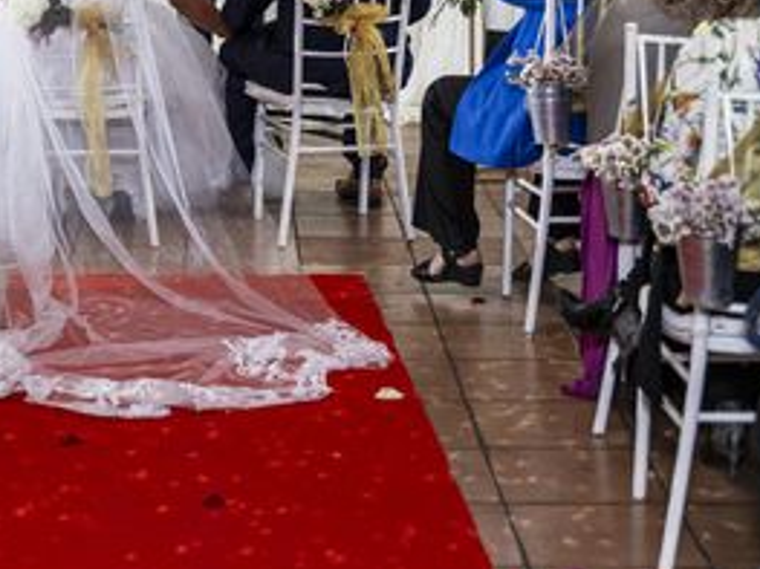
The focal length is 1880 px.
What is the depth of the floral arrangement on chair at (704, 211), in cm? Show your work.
Opposite edges: (647, 213), (746, 209)
Physical size ~ 17.1 cm
Apparent size = sqrt((746 - 647)**2 + (213 - 209)**2) = 99 px
Distance = focal length * physical size / apparent size = 1880 * 17.1 / 99 = 324.7 cm
